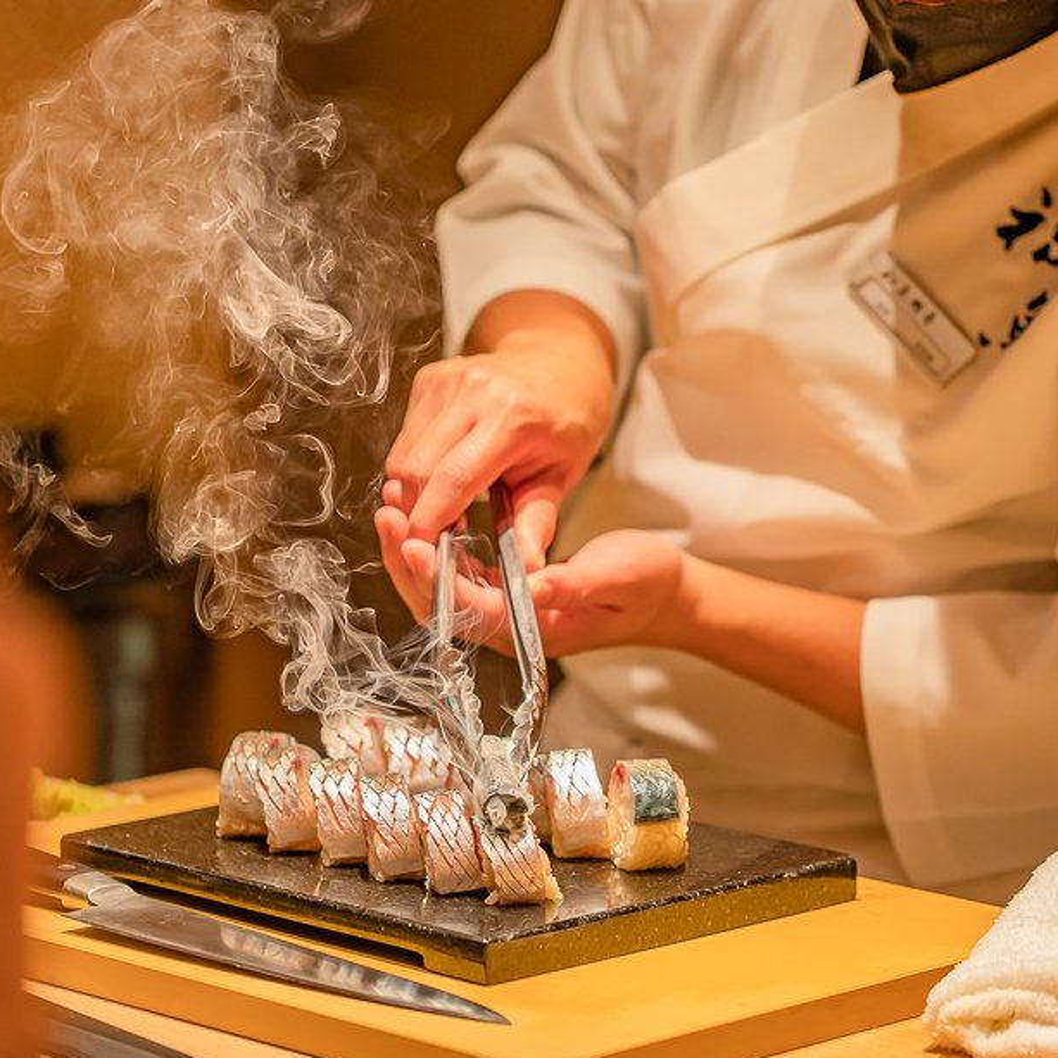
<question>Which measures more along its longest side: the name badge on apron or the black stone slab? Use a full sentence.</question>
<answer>In reality, between the name badge on apron and the black stone slab, the bigger object is the black stone slab.</answer>
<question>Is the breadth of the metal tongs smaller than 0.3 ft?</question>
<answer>Yes.</answer>
